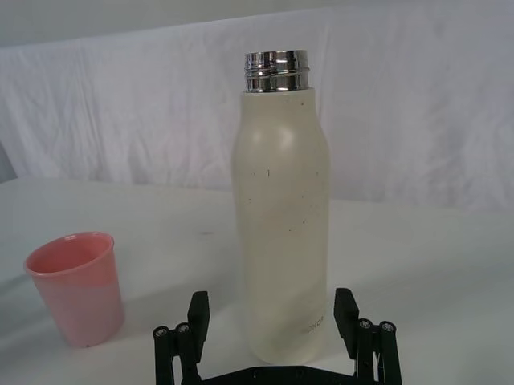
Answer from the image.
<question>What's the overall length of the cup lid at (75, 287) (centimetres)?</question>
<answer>Around 9.9 cm long.</answer>
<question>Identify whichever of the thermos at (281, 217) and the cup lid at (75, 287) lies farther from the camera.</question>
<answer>I'd go with the cup lid.</answer>
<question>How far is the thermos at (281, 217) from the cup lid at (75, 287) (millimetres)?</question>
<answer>Just about 178 mm.</answer>
